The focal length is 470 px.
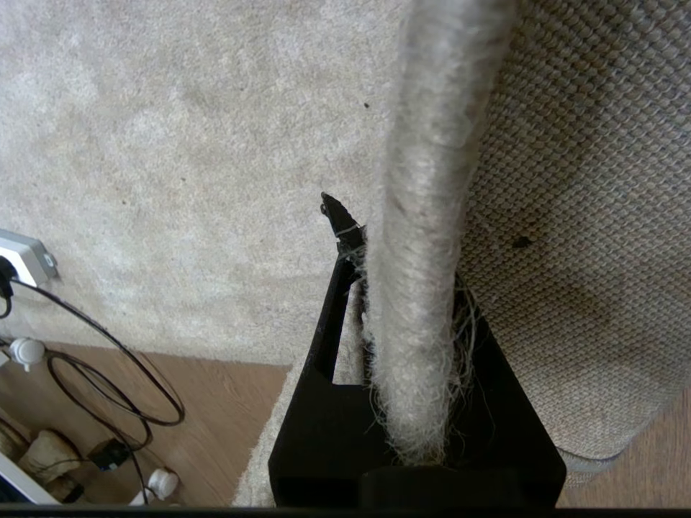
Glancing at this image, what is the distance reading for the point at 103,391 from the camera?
796 millimetres

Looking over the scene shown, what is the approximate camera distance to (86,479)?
1.185 meters

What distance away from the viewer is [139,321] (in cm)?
56.3

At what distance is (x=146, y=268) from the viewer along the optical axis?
492 mm

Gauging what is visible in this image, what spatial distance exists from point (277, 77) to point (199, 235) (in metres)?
0.178

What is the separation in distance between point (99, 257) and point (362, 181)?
1.156 ft

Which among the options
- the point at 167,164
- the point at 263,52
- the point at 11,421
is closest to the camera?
the point at 263,52

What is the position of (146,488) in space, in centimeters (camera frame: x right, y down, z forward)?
(-37.7, 43.6, 88.2)

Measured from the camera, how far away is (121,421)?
0.851 metres

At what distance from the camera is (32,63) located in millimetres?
394

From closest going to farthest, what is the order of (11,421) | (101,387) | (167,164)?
1. (167,164)
2. (101,387)
3. (11,421)

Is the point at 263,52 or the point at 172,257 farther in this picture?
the point at 172,257

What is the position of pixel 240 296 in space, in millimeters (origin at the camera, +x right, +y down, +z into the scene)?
(-99, 36, 447)

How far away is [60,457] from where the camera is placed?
1.069 meters

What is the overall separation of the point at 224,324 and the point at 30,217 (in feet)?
0.878

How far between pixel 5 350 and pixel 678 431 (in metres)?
0.982

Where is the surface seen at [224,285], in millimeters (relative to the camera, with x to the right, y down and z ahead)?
(-114, 26, 449)

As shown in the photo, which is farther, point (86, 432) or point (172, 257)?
point (86, 432)

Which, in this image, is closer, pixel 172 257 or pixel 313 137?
pixel 313 137

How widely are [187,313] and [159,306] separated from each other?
4.3cm

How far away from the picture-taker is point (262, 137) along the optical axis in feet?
1.089

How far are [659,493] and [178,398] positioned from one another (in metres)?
0.596

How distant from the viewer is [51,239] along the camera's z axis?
54.6 centimetres
